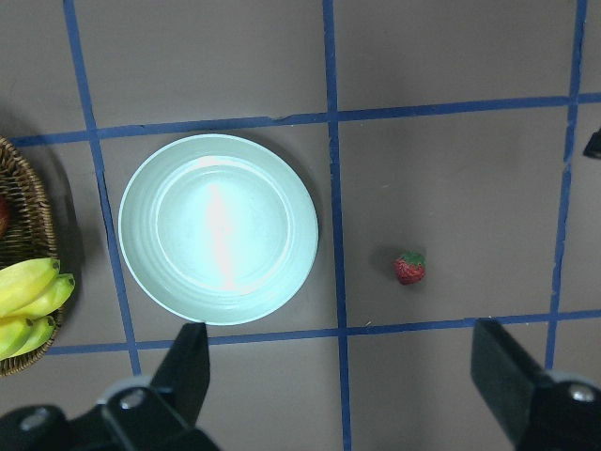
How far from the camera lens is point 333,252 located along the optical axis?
471 mm

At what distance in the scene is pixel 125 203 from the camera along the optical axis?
42.8 cm

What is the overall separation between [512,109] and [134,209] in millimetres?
388

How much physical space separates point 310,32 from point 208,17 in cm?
9.6

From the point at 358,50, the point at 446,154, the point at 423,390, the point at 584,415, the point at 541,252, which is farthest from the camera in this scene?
the point at 423,390

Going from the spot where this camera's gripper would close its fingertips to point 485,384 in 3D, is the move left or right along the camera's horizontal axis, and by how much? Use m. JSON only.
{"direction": "right", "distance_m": 0.043}

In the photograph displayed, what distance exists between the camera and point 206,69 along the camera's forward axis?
1.378ft

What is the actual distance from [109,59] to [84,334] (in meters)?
0.30

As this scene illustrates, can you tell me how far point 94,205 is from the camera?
17.81 inches

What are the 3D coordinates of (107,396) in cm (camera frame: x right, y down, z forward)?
(-23.5, 20.3, 51.4)

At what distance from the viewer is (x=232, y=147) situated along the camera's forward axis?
1.386ft

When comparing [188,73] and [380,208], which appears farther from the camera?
[380,208]

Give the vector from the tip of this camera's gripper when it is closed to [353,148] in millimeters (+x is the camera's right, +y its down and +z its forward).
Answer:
(34, -114, 283)

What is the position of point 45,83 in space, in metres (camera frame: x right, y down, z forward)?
(-0.252, -0.136, 0.421)

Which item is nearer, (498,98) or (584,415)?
(584,415)

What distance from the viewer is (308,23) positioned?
411mm

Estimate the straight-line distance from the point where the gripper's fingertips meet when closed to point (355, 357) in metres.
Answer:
0.37

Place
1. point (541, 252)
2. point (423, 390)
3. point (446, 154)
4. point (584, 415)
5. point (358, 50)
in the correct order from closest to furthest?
point (584, 415) < point (358, 50) < point (446, 154) < point (541, 252) < point (423, 390)

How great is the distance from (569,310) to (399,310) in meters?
0.19

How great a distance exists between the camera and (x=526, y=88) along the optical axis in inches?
16.92

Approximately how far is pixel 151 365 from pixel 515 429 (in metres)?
0.47

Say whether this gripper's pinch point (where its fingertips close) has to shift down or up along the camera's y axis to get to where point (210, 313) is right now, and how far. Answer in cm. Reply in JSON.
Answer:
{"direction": "down", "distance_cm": 5.5}

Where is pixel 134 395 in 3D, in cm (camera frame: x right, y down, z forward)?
(-3.9, 3.9, 9.9)

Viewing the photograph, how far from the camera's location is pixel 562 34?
41.8 cm

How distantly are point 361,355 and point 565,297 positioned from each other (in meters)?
0.24

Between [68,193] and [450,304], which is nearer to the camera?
[68,193]

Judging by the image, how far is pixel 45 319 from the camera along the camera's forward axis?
0.42 metres
